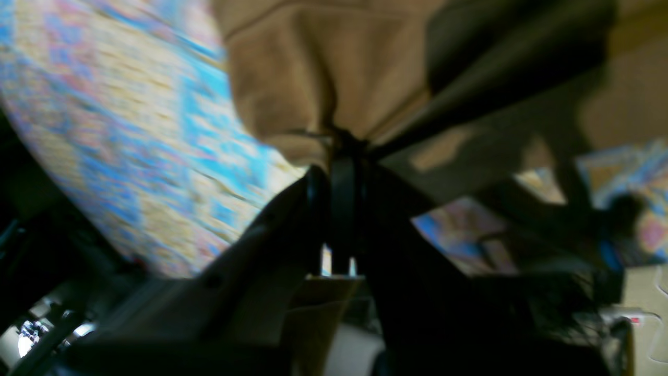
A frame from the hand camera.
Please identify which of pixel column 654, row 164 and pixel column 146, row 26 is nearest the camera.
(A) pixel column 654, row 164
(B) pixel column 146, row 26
A
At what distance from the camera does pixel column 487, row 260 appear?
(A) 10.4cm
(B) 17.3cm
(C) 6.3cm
B
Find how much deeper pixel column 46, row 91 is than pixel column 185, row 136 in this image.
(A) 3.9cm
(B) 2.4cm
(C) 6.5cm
C
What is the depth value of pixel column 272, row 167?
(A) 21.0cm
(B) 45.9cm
A
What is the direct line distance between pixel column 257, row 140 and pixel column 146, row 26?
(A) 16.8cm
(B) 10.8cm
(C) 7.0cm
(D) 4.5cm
B
